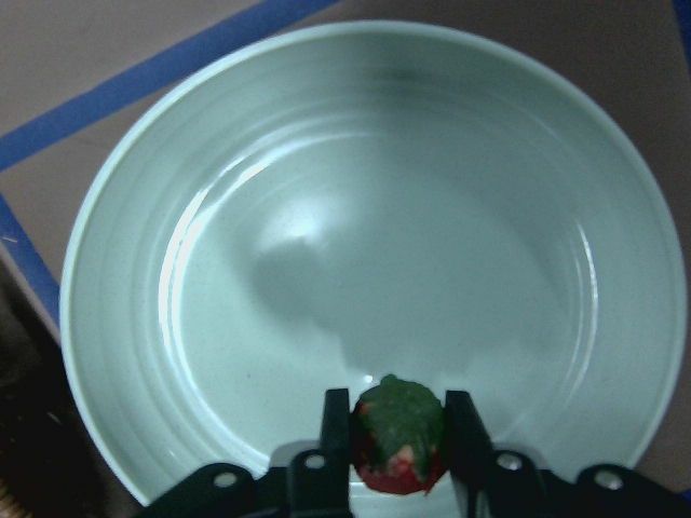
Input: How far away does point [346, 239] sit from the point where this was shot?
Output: 0.176 m
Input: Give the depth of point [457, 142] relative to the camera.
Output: 0.163 m
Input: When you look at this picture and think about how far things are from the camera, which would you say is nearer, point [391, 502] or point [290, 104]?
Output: point [290, 104]
